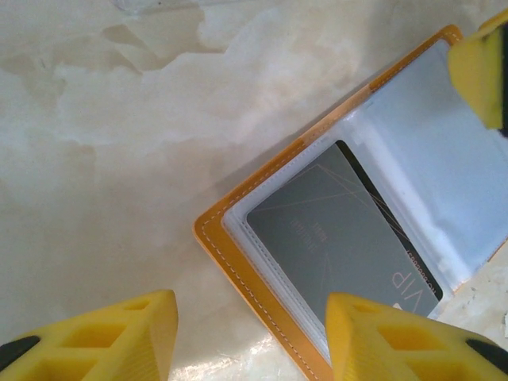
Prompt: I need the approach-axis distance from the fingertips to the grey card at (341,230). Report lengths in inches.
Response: 1.5 inches

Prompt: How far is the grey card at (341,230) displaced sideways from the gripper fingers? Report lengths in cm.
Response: right 3.6 centimetres

